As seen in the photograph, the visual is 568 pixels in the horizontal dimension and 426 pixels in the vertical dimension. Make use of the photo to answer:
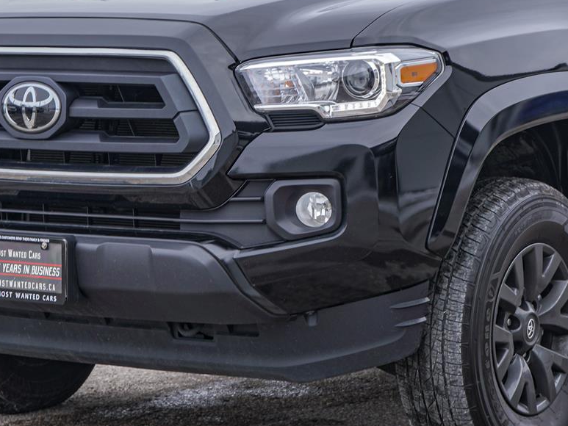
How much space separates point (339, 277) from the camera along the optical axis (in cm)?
402

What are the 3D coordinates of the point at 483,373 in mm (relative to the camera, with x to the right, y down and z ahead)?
(519, 416, 4277)

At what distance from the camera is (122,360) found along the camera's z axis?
4.27 metres

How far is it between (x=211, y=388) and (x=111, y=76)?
69.2 inches

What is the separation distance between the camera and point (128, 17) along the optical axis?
13.8 ft

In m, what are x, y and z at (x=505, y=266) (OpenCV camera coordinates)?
(0.58, 0.14, 4.33)

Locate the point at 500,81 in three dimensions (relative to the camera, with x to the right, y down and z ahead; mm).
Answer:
(568, -345, 4292)

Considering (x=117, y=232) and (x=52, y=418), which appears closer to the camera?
(x=117, y=232)

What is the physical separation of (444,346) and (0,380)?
5.20ft

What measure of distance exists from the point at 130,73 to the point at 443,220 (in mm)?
863

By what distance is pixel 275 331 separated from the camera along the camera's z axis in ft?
13.5

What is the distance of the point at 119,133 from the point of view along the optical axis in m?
4.11

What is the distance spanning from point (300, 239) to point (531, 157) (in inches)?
41.8

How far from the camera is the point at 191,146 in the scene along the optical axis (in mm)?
3982

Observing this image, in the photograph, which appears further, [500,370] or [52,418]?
[52,418]

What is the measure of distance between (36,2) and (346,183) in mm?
1149

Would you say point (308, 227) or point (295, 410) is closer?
point (308, 227)

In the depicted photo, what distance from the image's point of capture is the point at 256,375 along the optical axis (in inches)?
163

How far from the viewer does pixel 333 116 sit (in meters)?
4.00

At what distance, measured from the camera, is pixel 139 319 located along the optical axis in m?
4.18

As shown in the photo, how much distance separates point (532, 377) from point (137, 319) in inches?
44.9
